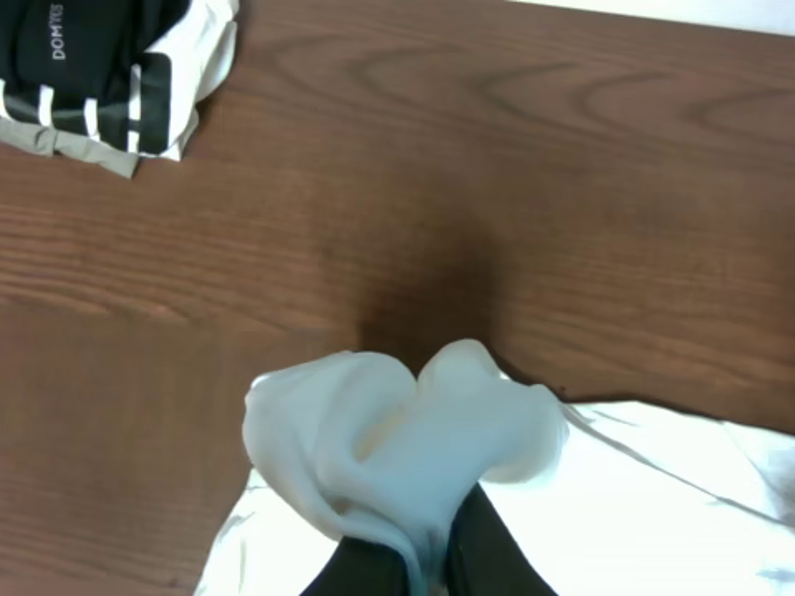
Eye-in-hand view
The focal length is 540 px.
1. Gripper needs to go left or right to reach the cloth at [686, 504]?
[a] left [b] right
[b] right
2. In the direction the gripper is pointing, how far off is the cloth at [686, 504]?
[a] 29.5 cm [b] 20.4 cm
[b] 20.4 cm
